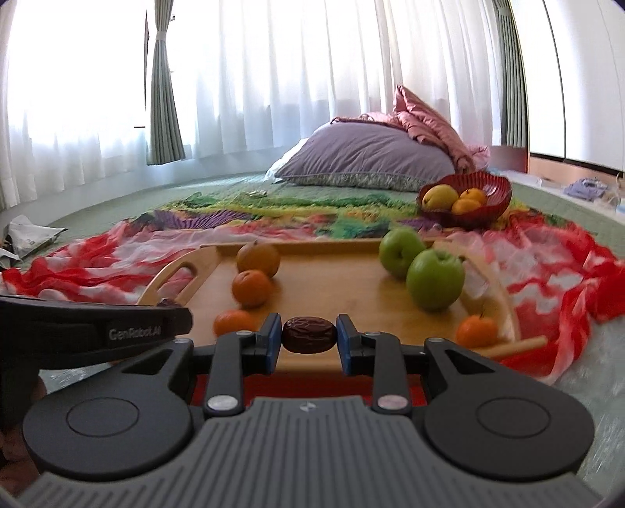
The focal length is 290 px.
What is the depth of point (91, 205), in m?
1.165
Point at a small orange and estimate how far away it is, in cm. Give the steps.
Pixel: (252, 288)
Edge pixels: (237, 274), (265, 301)
Size in the image = √((265 − 237)² + (301 − 274)²) = 39 px
Physical size ≈ 3.8 cm
Depth = focal length × physical size ÷ size in the image = 290 × 3.8 ÷ 39 = 28.3 cm
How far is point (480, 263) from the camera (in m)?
0.277
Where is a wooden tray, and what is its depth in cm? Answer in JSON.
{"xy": [322, 279], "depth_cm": 33.6}
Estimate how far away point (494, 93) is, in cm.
133.7
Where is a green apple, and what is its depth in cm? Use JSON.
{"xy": [434, 279], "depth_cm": 24.3}
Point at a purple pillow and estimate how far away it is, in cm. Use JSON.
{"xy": [370, 156], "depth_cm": 94.6}
